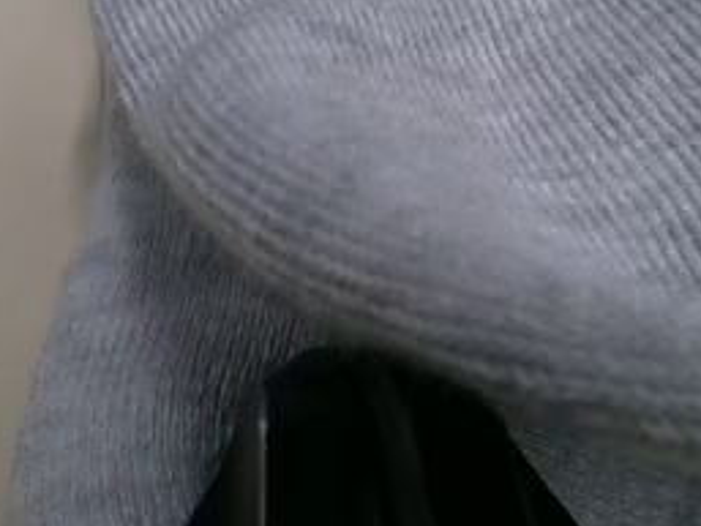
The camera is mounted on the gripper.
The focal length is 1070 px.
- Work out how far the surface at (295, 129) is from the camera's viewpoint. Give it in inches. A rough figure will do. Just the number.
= 3
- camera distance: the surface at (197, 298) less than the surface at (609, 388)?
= No
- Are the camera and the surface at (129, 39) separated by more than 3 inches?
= Yes
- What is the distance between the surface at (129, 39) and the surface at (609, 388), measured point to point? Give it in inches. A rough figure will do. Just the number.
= 3
